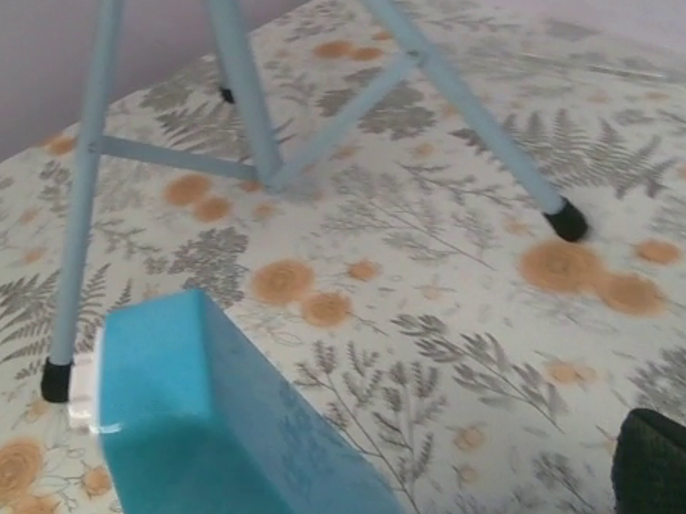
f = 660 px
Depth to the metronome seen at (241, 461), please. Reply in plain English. The camera is separated from the metronome seen at (241, 461) by 0.136 m.
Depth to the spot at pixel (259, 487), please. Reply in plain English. The camera is separated from the spot at pixel (259, 487) by 0.141 m.
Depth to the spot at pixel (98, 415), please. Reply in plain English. The camera is separated from the spot at pixel (98, 415) by 0.133 m.
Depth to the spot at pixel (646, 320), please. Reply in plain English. The camera is separated from the spot at pixel (646, 320) by 0.371 m.
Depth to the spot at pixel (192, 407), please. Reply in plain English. The camera is separated from the spot at pixel (192, 407) by 0.131 m.
